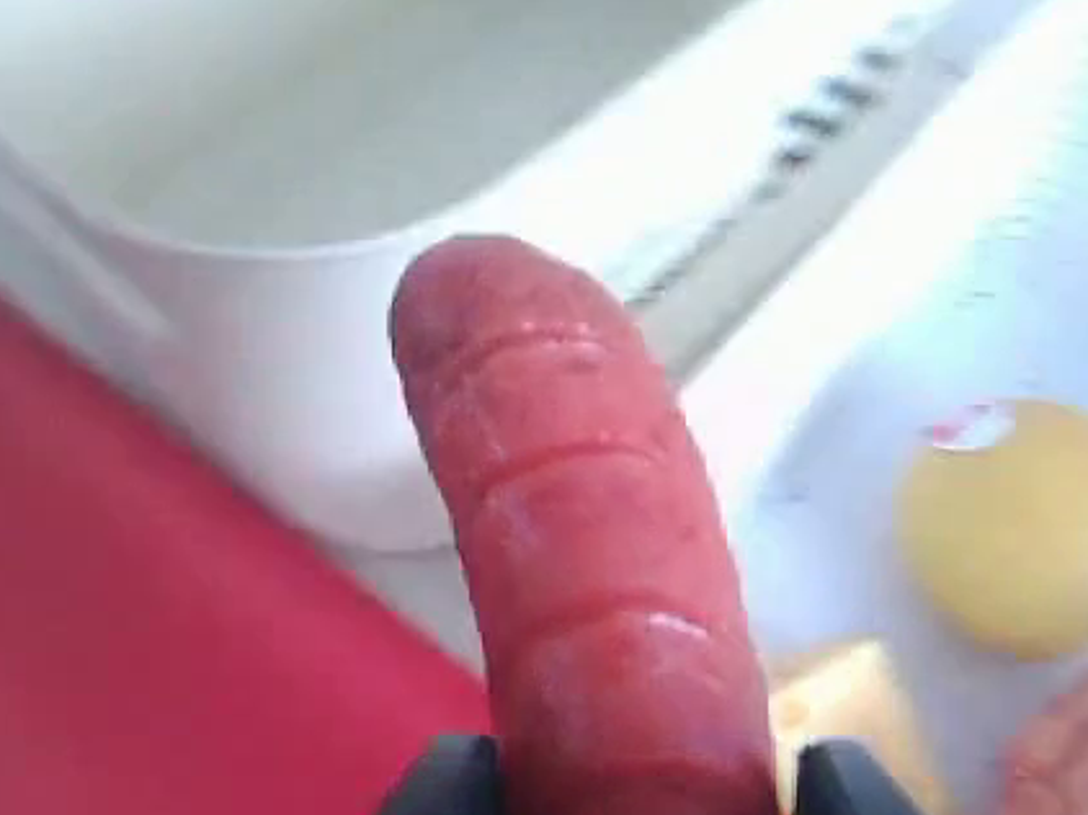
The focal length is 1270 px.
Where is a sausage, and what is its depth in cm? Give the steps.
Position in the image: (607, 762)
Opposite edges: (491, 707), (756, 662)
Apparent span = √((756 - 491)² + (707 - 662)²) = 269 px
Real span ≈ 2.3 cm
Depth = focal length × real span / apparent span = 1270 × 2.3 / 269 = 10.9 cm
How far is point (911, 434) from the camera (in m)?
0.34
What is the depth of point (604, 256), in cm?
24.9
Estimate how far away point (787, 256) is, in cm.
34.4
